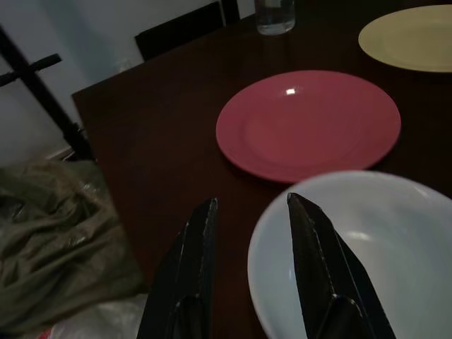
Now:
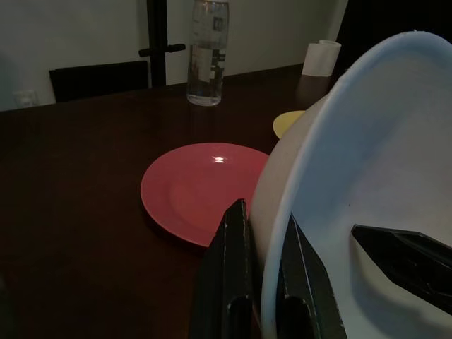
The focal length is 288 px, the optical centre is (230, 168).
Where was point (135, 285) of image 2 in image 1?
[219, 219]
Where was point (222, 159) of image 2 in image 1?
[295, 90]
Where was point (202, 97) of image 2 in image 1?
[273, 25]
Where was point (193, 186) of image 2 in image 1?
[267, 122]
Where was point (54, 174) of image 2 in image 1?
[144, 130]
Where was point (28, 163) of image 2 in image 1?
[124, 123]
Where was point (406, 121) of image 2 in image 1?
out of view
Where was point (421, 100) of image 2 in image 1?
out of view
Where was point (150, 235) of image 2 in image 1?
[228, 174]
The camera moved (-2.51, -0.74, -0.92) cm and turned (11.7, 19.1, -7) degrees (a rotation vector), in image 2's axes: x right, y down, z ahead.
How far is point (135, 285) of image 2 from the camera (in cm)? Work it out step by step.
Match in image 1: (219, 219)
Lens distortion: small
With the camera's turn undone = (219, 219) rotated by (-11.7, -19.1, 7) degrees = (102, 282)
Disparity in x = 102 - 135 = -33 px
Pixels from centre = 102 - 230 = -128 px
Depth = (focal length * move right - pixels from centre * move ahead) / disparity = (288 * (-2.51) - (-128) * (-0.92)) / (-33) = (-722.88 - 117.76) / (-33) = -840.64 / (-33) = 25.5 cm
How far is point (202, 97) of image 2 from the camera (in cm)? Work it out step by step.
Match in image 1: (273, 25)
Lens distortion: small
With the camera's turn undone = (273, 25) rotated by (-11.7, -19.1, 7) degrees = (189, 93)
Disparity in x = 189 - 202 = -13 px
Pixels from centre = 189 - 230 = -41 px
Depth = (focal length * move right - pixels from centre * move ahead) / disparity = (288 * (-2.51) - (-41) * (-0.92)) / (-13) = (-722.88 - 37.72) / (-13) = -760.6 / (-13) = 58.5 cm
